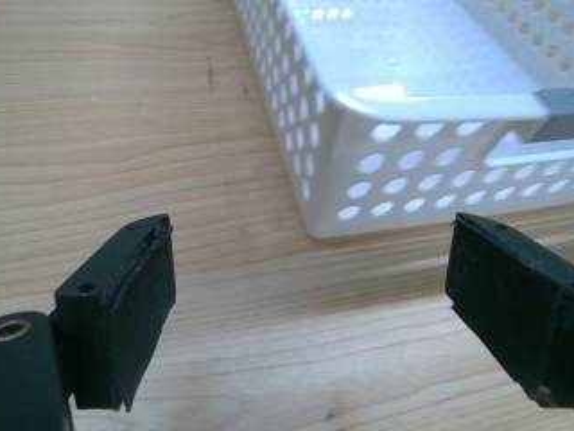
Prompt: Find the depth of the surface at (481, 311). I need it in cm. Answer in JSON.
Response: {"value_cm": 8.9}

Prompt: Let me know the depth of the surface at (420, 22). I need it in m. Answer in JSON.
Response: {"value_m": 0.310}

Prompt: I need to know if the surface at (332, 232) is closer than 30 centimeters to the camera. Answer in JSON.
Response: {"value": true}

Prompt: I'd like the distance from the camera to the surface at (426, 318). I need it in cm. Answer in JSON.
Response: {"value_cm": 16.1}

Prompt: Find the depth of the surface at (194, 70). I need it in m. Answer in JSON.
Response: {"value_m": 0.243}

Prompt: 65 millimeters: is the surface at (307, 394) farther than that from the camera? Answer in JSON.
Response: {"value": true}

